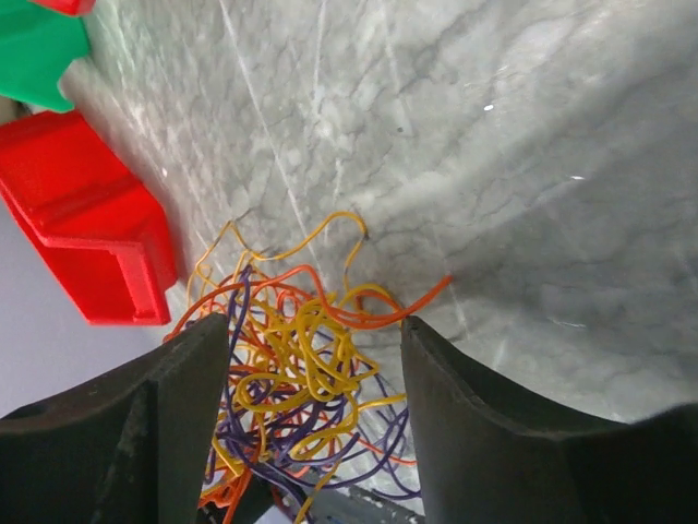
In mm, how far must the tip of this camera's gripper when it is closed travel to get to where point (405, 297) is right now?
44

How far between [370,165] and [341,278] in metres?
0.064

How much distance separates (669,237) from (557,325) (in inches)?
1.62

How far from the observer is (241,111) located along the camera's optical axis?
0.195 m

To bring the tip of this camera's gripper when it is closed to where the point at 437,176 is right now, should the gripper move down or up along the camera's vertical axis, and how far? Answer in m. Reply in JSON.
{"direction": "up", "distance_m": 0.042}

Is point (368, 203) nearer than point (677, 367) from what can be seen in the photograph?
No

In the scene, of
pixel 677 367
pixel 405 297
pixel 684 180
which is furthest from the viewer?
pixel 405 297

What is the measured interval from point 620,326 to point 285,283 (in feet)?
0.537

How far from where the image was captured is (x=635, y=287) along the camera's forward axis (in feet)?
0.362

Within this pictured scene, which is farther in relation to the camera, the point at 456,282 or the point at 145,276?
the point at 145,276

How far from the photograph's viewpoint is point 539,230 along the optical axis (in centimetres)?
12.1

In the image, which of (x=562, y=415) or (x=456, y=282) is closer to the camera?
(x=562, y=415)

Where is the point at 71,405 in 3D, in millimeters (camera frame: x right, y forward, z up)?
(-44, 73, -23)

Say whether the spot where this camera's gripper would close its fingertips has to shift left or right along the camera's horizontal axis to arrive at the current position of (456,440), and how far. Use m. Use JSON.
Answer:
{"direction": "right", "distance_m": 0.030}

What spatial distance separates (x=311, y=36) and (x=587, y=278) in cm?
10.4

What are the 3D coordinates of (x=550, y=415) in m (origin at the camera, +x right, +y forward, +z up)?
(0.029, 0.070, -0.022)

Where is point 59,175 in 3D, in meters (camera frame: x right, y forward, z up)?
(-0.211, 0.334, 0.063)

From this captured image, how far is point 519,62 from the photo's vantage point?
0.336 ft

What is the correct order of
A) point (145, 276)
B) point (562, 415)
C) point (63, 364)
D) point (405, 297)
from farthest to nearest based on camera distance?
point (63, 364)
point (145, 276)
point (405, 297)
point (562, 415)

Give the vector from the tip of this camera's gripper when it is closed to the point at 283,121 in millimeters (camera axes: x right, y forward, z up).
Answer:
(-14, 28, 71)

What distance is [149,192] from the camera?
1.132 ft

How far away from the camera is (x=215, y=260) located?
0.315 meters

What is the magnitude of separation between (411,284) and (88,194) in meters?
0.260

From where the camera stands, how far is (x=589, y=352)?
0.423ft

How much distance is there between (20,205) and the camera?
307mm

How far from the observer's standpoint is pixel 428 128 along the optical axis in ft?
0.424

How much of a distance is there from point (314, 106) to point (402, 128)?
0.125 feet
